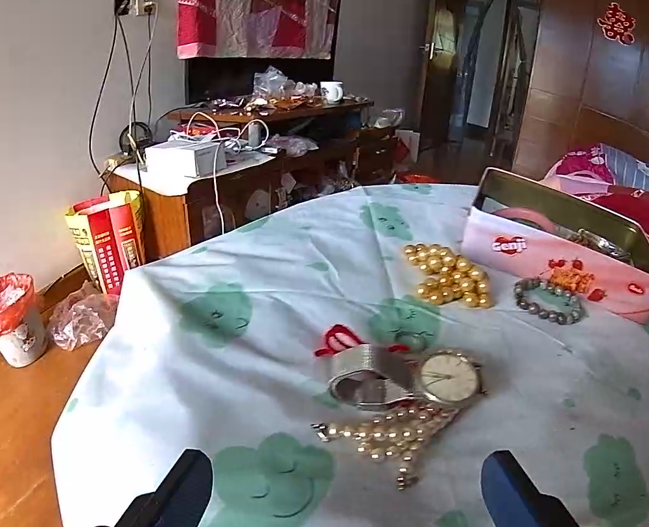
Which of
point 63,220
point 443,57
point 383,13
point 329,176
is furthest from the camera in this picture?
point 443,57

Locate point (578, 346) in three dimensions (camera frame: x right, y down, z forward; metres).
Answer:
(0.181, 0.051, 0.240)

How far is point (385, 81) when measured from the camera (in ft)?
8.58

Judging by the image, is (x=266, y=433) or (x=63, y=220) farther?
(x=63, y=220)

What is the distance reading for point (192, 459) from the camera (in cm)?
9.5

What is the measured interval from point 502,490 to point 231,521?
0.319 ft

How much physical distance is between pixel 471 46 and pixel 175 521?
4576mm

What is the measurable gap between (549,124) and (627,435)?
3173 mm

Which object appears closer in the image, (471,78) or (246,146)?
(246,146)

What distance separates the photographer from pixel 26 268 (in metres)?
1.12

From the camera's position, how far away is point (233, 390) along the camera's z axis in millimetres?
178

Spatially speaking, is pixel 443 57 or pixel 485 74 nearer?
pixel 443 57

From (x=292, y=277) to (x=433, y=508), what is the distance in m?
0.18

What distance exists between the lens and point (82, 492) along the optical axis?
5.39 inches

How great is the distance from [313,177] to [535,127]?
2087mm

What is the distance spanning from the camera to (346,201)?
15.89 inches

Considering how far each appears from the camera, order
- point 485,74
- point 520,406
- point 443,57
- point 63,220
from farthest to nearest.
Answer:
point 485,74
point 443,57
point 63,220
point 520,406

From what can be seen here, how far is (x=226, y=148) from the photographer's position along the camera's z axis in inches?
51.19

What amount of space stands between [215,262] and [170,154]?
3.140ft

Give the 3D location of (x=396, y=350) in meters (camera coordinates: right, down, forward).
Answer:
(0.042, 0.050, 0.226)

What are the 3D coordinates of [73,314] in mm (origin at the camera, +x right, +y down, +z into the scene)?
(-765, 114, 1039)

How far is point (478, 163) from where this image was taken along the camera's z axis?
3.39 meters

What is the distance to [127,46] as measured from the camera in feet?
3.83
